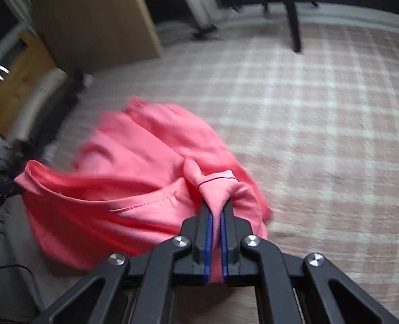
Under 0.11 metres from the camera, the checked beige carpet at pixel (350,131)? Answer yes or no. no
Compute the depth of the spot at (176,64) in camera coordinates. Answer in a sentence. Measured from the camera, the spot at (176,64) is 46.5 centimetres away.
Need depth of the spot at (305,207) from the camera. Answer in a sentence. The distance between the lens and the spot at (305,207) is 20.8 centimetres.
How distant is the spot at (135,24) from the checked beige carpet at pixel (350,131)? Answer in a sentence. distance from the checked beige carpet at pixel (350,131) to the spot at (135,24) is roughly 48.8 centimetres
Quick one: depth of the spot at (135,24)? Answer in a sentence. The z-distance from the camera to the spot at (135,24) is 39.8 centimetres.
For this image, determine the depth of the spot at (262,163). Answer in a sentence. Measured from the camera, the spot at (262,163) is 25.7 centimetres away.
